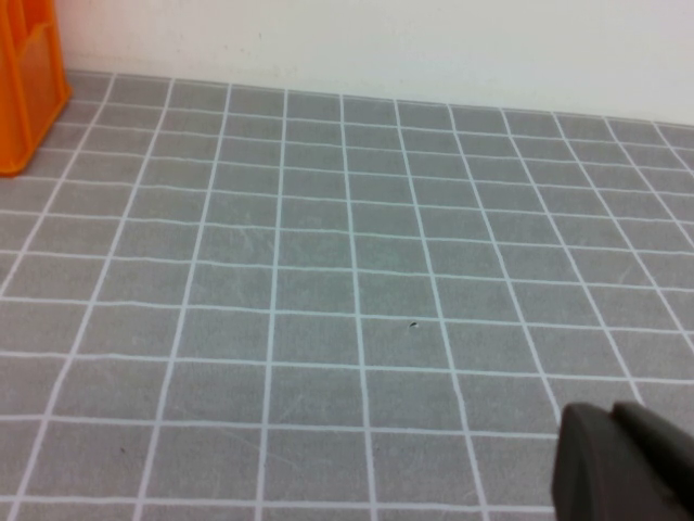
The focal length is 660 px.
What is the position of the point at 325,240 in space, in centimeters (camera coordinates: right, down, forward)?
(-1.2, -2.2, 41.3)

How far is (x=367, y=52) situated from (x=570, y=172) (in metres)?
0.19

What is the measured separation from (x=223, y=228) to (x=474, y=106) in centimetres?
27.9

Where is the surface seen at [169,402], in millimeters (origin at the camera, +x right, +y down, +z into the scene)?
(-82, 59, 308)

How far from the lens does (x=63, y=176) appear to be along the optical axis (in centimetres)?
43.3

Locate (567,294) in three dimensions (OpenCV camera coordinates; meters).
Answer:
(0.135, 0.012, 0.401)

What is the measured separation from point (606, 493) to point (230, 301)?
0.29 metres

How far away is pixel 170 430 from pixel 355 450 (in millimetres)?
83

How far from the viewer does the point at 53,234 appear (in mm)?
387

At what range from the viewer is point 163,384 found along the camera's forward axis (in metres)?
0.32

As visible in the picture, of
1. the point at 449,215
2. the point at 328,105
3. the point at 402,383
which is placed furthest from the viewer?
the point at 328,105

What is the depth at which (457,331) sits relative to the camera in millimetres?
366

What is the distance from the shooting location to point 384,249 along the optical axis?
1.357ft

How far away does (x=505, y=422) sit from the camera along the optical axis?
12.71 inches

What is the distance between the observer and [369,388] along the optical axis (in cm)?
32.8

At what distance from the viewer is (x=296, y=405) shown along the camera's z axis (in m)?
0.32

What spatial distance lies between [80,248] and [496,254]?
25.3cm

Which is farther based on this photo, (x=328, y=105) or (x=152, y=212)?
(x=328, y=105)

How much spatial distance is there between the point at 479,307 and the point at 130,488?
0.693ft

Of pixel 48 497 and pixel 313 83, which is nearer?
pixel 48 497

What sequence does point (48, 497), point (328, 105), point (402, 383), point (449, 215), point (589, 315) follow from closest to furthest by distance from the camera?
point (48, 497), point (402, 383), point (589, 315), point (449, 215), point (328, 105)

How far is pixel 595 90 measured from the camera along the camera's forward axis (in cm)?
57.6

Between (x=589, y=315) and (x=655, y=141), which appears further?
(x=655, y=141)
